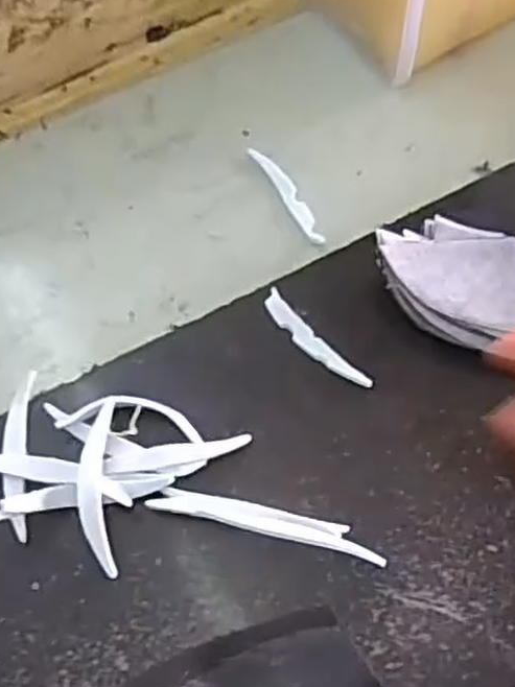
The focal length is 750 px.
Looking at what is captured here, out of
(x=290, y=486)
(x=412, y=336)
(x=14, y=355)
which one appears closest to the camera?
(x=290, y=486)

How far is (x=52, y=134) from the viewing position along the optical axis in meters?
0.53

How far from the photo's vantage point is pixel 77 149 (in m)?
0.52

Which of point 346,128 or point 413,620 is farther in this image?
point 346,128

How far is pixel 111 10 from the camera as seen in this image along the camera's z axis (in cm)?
53.2

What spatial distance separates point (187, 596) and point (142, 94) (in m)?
0.35

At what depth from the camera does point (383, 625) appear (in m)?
0.33

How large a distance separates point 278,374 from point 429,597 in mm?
138

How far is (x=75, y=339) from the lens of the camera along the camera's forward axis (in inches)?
17.81

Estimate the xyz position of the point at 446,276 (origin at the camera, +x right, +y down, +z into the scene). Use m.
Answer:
(0.098, -0.031, 0.397)

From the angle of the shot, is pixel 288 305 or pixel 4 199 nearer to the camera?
pixel 288 305

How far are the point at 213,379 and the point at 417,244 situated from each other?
0.417 ft

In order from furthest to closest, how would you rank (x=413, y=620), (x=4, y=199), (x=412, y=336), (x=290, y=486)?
(x=4, y=199) → (x=412, y=336) → (x=290, y=486) → (x=413, y=620)

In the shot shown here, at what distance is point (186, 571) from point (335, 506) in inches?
3.11

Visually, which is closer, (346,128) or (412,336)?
(412,336)

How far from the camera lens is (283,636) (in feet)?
1.03

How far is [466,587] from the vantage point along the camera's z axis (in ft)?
1.09

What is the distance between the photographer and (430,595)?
332 millimetres

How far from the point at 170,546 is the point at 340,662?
100 mm

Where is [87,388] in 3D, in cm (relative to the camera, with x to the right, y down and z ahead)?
(-8.9, 2.6, 39.6)

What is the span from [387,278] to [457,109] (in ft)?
0.60

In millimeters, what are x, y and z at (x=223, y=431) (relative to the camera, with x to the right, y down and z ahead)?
(-17, 47, 380)

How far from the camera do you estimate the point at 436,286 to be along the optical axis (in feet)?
1.29
